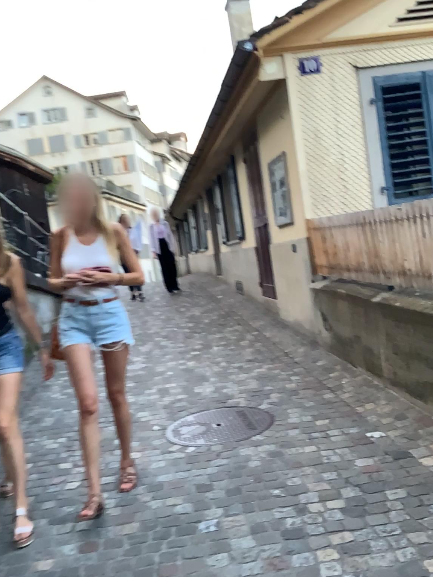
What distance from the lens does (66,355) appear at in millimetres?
3153

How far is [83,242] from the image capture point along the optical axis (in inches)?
125

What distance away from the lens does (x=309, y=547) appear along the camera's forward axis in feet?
7.98

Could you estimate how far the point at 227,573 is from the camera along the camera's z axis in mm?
2334

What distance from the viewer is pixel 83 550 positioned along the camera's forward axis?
262cm

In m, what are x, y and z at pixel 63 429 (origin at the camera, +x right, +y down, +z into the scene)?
(-1.08, 0.99, 4.29)

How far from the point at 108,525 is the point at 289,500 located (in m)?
0.85

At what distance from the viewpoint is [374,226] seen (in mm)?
4227

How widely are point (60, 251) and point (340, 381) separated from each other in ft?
8.14

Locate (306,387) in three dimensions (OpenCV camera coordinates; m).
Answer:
(0.70, 0.77, 4.66)

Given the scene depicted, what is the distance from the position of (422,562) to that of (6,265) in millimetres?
2364

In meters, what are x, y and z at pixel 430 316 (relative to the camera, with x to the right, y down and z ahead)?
(1.24, 0.16, 3.46)

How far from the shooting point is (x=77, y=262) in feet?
10.3

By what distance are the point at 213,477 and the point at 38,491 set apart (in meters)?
0.95

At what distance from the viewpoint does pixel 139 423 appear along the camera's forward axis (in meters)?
4.25

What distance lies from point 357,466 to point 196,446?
1029 millimetres

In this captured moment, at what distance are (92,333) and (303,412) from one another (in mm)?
1666

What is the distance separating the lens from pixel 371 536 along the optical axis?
8.05ft
